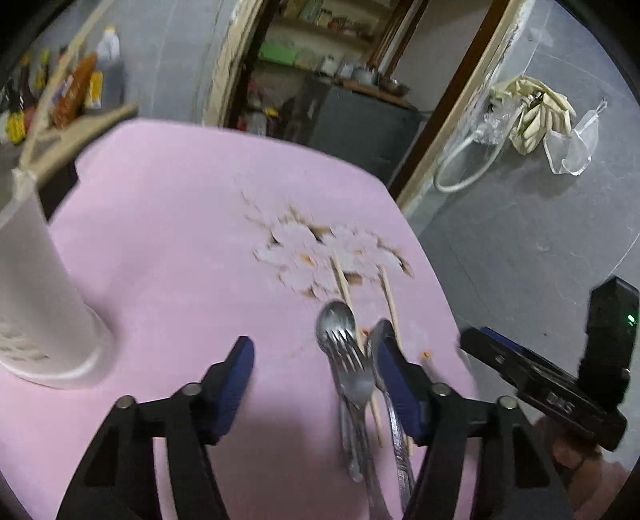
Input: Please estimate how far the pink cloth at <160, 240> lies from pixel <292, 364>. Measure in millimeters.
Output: It comes to 162 mm.
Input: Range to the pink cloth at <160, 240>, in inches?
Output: 7.7 in.
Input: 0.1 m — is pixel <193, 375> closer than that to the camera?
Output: No
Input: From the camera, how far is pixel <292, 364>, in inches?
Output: I'd estimate 6.6 in.
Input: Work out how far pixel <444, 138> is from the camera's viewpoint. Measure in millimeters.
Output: Somewhere near 641 mm.
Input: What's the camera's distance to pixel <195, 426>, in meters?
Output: I'd say 0.057 m.
